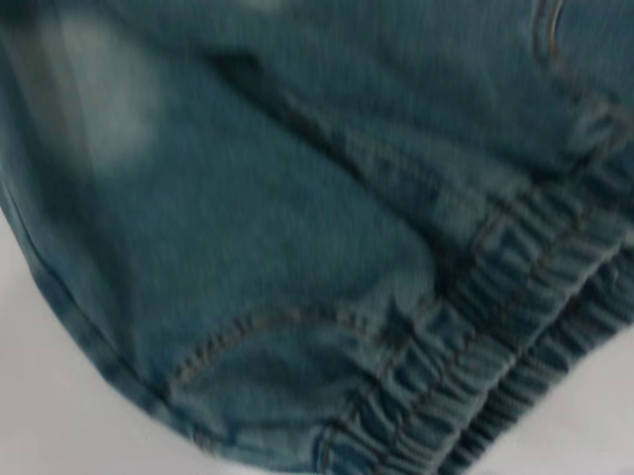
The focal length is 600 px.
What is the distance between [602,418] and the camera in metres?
0.228

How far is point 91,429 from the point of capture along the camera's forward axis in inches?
11.93

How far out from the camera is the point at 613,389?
0.230m

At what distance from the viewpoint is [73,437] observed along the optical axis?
0.306 m

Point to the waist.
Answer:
[495, 337]

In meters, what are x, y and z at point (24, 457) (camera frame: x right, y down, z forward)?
(-0.154, 0.113, 0.312)

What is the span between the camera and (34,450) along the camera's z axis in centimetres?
31.1

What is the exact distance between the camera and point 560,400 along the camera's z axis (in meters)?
0.234

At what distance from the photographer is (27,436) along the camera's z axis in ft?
1.037

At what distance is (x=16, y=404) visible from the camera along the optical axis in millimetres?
325
